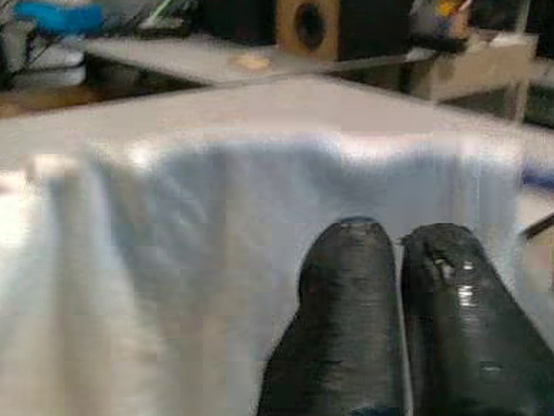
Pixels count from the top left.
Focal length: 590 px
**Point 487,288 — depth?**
about 0.070 metres

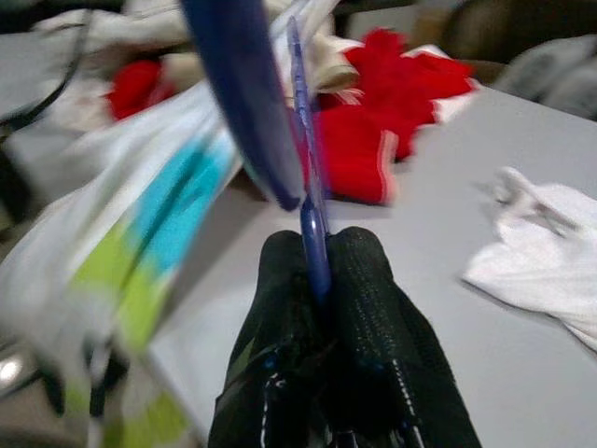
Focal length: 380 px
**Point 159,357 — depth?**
about 0.224 metres

